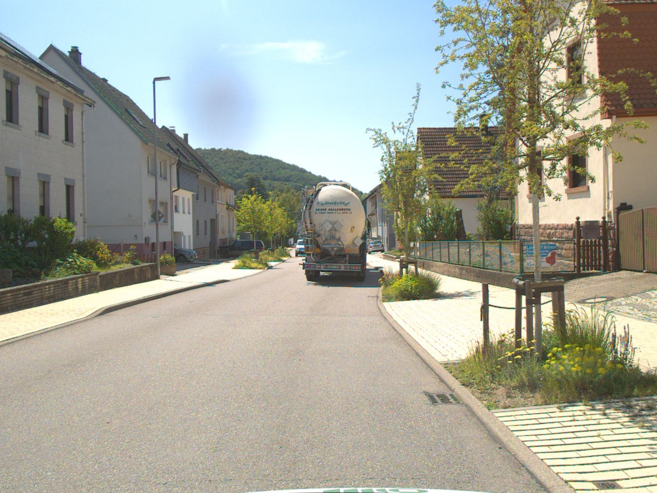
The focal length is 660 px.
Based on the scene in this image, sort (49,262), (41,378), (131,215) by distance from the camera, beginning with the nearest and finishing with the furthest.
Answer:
1. (41,378)
2. (49,262)
3. (131,215)

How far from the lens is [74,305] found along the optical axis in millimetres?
16467

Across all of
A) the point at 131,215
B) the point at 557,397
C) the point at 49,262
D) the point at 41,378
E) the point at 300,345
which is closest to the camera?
the point at 557,397

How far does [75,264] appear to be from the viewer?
20096mm

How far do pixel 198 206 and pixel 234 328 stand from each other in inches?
1724

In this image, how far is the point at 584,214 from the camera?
20.1 meters

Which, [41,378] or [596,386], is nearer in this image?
[596,386]

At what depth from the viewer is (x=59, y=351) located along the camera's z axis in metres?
9.98

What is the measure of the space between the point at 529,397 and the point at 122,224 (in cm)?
3499

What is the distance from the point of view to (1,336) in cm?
1158

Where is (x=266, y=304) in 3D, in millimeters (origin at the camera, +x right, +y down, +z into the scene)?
(-1681, 1489, 18003)

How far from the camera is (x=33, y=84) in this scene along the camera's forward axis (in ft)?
78.0

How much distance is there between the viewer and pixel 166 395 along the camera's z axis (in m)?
6.91

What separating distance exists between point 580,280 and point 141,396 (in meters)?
13.5

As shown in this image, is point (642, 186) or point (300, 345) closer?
point (300, 345)

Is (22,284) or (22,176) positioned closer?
(22,284)

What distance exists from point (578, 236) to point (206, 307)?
11.6 meters

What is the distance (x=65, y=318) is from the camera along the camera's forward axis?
14464mm

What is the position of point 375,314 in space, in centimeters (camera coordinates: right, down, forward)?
(113, 152, 1567)

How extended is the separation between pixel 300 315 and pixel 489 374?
8.33 meters

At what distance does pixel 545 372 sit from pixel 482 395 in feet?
2.27

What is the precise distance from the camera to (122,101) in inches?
1857

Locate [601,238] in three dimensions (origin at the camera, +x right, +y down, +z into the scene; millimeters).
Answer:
(7667, -229, 18477)
